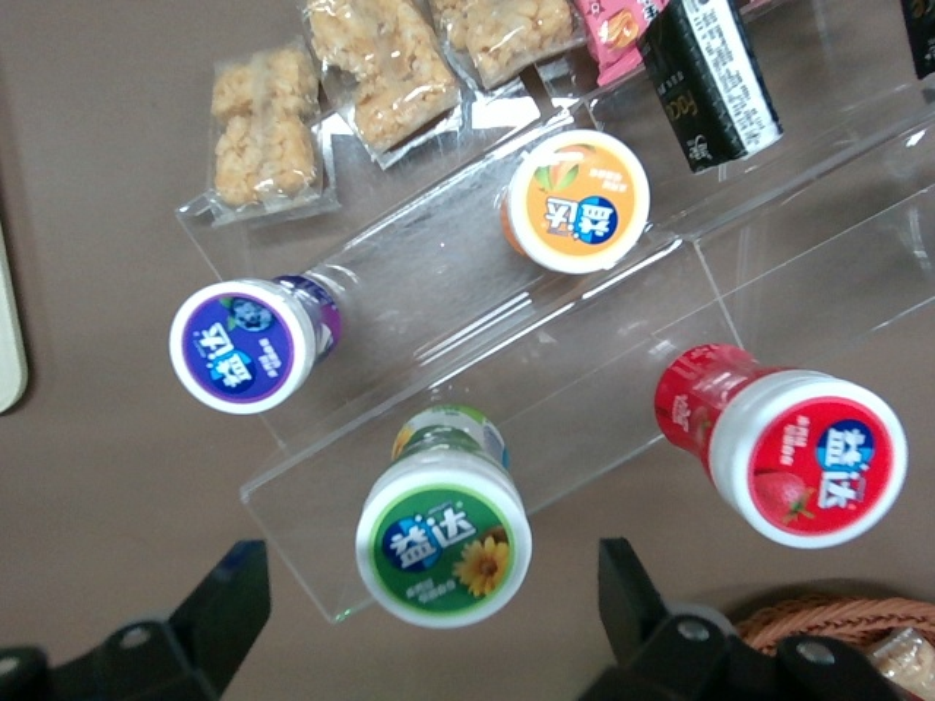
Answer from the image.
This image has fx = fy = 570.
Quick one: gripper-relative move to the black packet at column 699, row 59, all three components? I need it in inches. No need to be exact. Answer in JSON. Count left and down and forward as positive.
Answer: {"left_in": -4, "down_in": -7, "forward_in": 4}
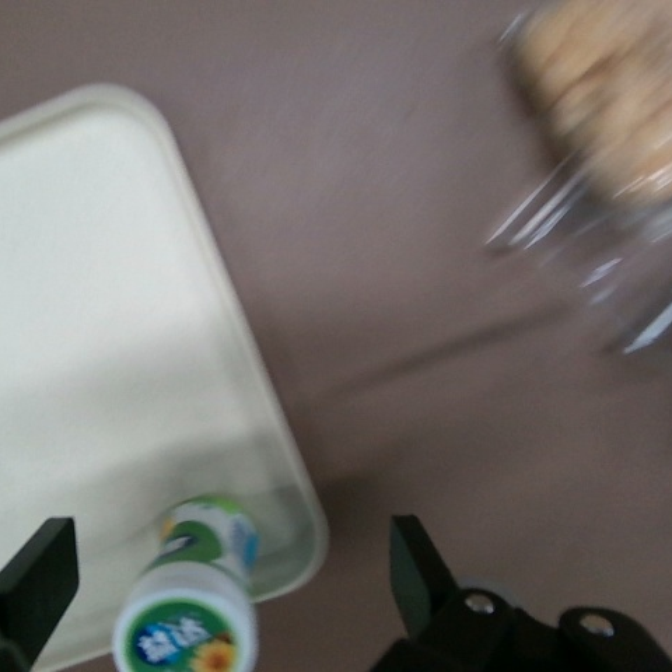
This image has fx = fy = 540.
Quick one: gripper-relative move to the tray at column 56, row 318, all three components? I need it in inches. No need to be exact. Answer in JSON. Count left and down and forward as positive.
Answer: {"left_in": 4, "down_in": -2, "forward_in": 5}
